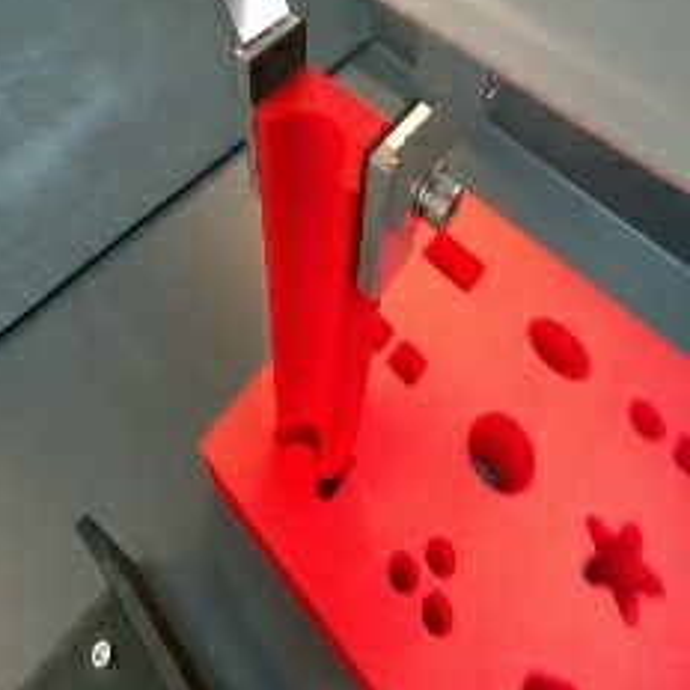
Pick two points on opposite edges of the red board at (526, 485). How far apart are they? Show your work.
Physical size ≈ 23.5 cm
Edge pixels: (338, 650), (676, 354)
Size in pixels = √((676 − 338)² + (650 − 354)²) = 449 px
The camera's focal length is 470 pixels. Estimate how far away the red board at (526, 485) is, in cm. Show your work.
Distance = focal length × physical size / size in pixels = 470 × 23.5 / 449 = 24.6 cm
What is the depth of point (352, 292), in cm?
14.1
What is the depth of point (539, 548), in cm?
22.7
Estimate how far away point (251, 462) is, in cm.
24.7
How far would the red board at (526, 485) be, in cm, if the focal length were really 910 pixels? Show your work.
Distance = focal length × physical size / size in pixels = 910 × 23.5 / 449 = 47.6 cm
